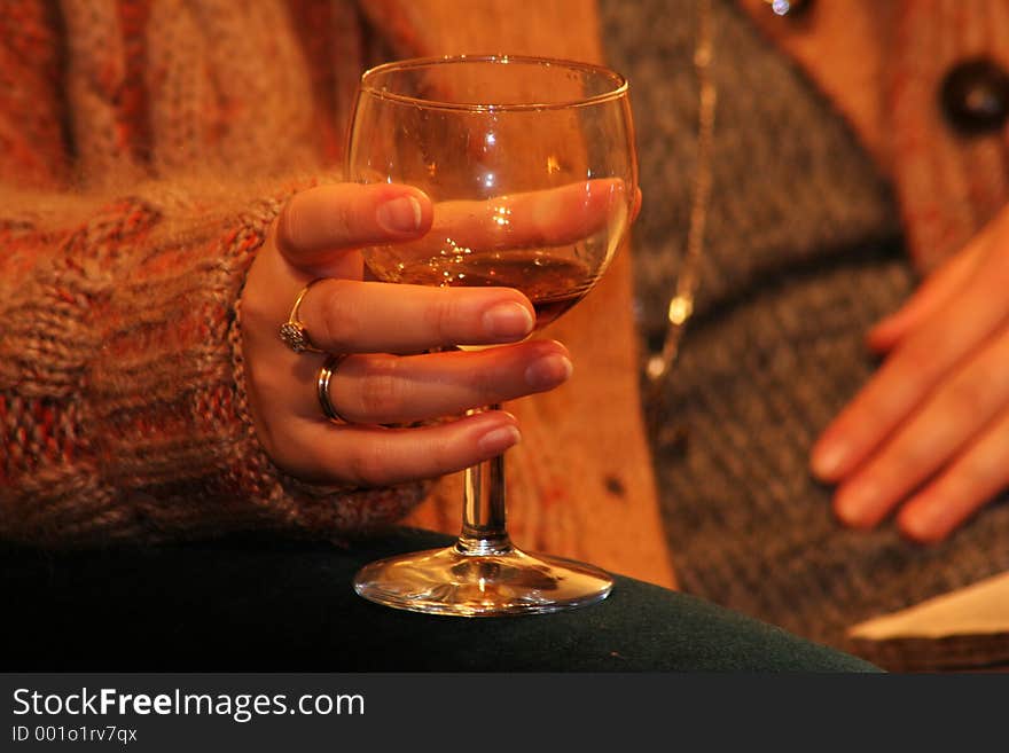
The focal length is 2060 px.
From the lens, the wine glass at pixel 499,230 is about 19.4 inches away.
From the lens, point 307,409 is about 21.0 inches away.
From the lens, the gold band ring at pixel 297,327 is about 20.4 inches away.
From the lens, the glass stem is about 20.6 inches away.
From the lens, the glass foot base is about 20.4 inches away.
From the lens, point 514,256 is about 19.6 inches away.
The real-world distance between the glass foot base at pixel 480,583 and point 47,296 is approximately 6.0 inches.
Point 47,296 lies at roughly 22.6 inches from the camera.
